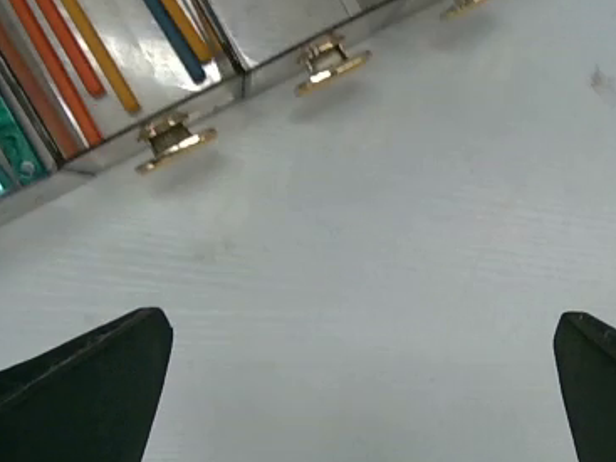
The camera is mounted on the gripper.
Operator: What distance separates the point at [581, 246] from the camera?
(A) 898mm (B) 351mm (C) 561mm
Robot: B
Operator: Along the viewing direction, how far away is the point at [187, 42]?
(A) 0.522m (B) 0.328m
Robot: B
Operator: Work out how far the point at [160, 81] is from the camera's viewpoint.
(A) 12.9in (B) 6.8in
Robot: A
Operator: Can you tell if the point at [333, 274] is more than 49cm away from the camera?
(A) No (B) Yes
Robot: A
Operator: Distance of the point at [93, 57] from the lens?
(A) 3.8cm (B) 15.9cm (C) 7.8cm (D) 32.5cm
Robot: D
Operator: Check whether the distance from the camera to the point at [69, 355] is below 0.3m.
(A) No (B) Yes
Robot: B
